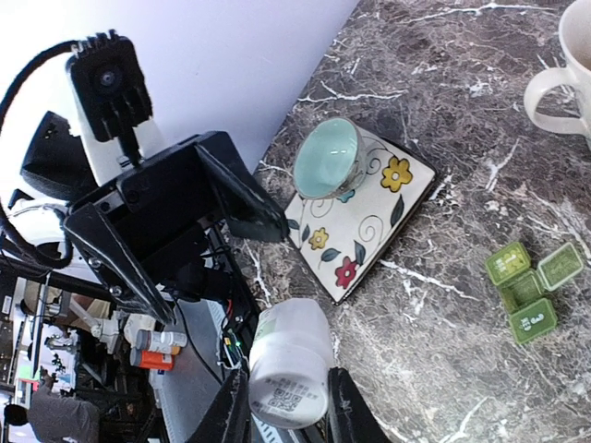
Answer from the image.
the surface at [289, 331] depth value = 10 centimeters
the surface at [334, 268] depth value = 42 centimeters
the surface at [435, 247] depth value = 32 centimeters
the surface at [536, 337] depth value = 19 centimeters
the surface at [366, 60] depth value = 51 centimeters
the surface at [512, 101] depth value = 28 centimeters
